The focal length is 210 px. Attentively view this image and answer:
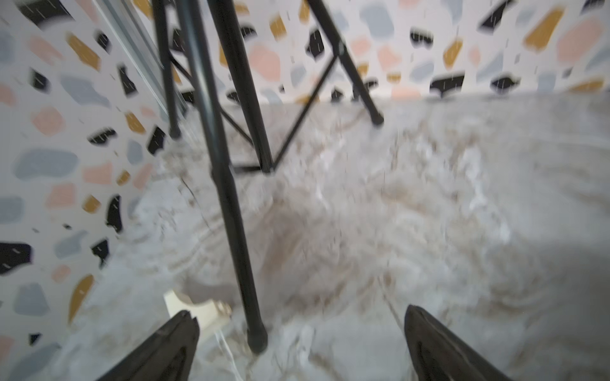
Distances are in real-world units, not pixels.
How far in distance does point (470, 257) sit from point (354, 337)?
14.6 cm

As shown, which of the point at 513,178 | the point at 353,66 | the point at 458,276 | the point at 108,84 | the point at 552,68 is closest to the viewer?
the point at 458,276

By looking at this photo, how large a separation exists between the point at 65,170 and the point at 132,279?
0.547ft

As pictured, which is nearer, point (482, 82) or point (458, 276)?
point (458, 276)

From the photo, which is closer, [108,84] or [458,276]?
[458,276]

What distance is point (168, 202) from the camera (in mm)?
299

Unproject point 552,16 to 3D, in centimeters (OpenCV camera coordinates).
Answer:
(36.0, -24.4, 30.7)

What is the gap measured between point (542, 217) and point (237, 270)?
33.3 cm

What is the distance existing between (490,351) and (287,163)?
11.18 inches

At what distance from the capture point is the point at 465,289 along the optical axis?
0.211m

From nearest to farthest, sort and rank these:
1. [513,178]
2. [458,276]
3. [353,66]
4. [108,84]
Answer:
[458,276] < [353,66] < [513,178] < [108,84]

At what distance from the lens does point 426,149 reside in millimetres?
309

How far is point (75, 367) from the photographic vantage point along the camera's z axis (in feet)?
0.672

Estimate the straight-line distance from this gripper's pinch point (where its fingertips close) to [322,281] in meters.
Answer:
0.137

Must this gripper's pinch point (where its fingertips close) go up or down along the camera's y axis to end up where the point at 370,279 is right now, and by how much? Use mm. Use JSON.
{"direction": "down", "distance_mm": 30}

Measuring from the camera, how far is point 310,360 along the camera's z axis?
0.192m

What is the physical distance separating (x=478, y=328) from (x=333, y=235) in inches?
6.06

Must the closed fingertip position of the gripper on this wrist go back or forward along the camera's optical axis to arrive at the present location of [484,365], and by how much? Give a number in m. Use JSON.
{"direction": "back", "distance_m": 0.033}

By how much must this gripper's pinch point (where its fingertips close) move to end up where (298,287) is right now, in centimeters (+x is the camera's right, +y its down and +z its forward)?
(-0.4, 3.8, 13.0)

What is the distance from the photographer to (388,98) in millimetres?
386

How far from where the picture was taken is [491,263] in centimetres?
22.1

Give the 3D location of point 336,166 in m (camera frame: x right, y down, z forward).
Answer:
(0.050, -0.042, 0.306)

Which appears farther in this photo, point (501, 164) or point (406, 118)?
point (406, 118)

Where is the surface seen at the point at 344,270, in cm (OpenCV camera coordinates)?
(4.7, 7.4, 23.0)

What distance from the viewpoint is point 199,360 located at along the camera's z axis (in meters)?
0.199

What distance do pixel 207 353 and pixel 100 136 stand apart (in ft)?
1.039

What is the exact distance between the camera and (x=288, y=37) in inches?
13.69
